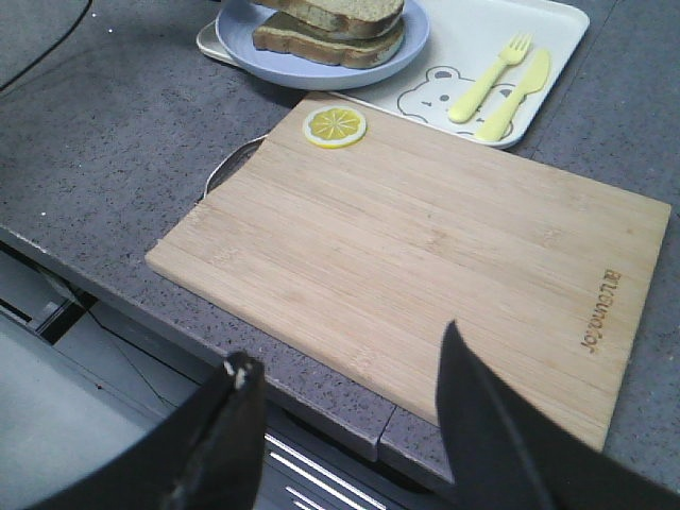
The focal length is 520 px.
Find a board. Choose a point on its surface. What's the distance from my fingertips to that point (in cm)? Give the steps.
Where the fingertips would meet: at (350, 386), depth ≈ 11.7 cm
Board: at (426, 244), depth ≈ 39.0 cm
Ahead = object depth - fingertip depth = 39.0 - 11.7 = 27.3 cm
Right of the fingertips ≈ 6.4 cm
Down from the fingertips ≈ -3.0 cm
Total distance = √(ahead² + right² + down²) = √(27.3² + 6.4² + (-3.0)²) = 28.2 cm
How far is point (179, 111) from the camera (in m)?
0.53
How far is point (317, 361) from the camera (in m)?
0.35
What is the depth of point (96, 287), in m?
0.41
